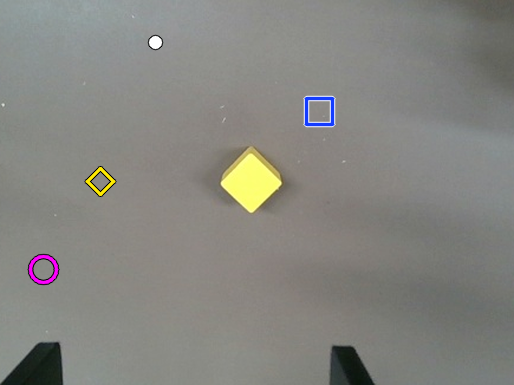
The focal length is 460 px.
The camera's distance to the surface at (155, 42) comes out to 51 cm.
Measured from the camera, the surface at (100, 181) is 56 cm away.
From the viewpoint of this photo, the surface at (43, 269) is 59 cm away.
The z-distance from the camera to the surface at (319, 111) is 53 cm.
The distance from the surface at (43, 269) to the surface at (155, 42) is 33 cm.
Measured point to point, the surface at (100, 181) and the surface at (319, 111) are 28 cm apart.
